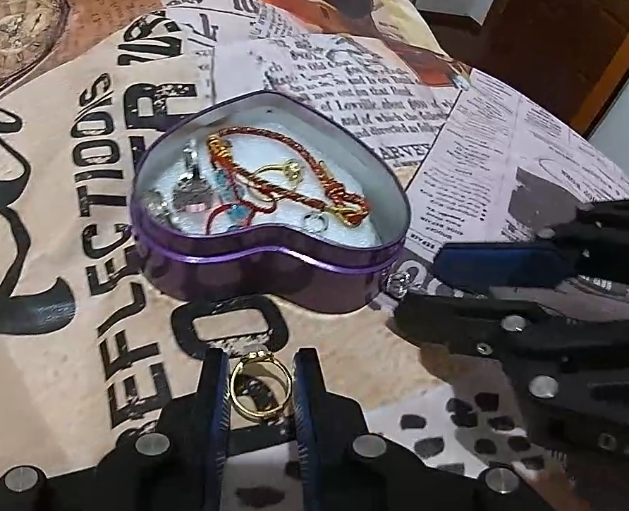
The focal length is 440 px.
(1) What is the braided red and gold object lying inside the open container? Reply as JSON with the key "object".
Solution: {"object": "bracelet or cord jewellery"}
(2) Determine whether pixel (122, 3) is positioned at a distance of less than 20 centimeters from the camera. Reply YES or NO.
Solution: NO.
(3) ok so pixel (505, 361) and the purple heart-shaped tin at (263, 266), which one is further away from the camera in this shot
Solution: The purple heart-shaped tin at (263, 266).
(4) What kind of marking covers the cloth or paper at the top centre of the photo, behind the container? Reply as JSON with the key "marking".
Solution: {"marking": "newspaper-style printed text"}
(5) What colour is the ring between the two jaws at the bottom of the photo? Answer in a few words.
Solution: Gold
